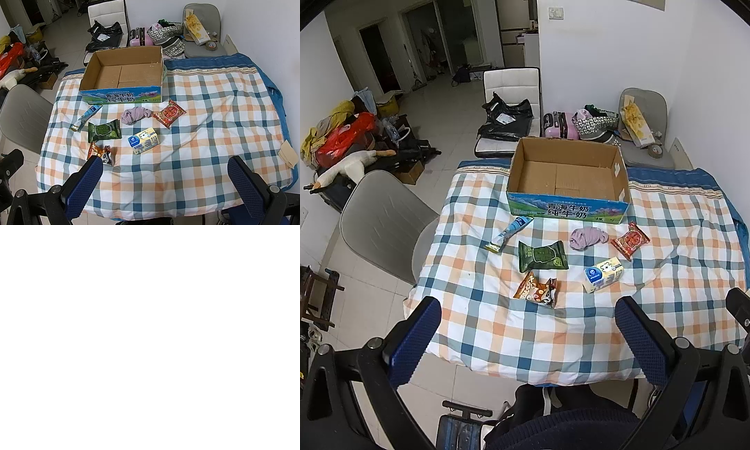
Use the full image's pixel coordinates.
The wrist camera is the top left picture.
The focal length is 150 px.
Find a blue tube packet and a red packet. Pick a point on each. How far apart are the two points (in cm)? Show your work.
Blue tube packet: pixel (86, 117), depth ≈ 59.3 cm
Red packet: pixel (169, 114), depth ≈ 59.8 cm
Offset in the image plane ≈ 36.3 cm
Depth offset = 59.8 − 59.3 = 0.5 cm
Total distance = √(offset in the image plane² + depth offset²) = √(36.3² + 0.5²) = 36.3 cm
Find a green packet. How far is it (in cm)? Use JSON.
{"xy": [105, 130], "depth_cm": 56.4}
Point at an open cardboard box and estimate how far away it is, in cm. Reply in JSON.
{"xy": [122, 74], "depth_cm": 71.7}
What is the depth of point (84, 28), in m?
2.425
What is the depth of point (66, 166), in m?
0.486
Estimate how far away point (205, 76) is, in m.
0.699
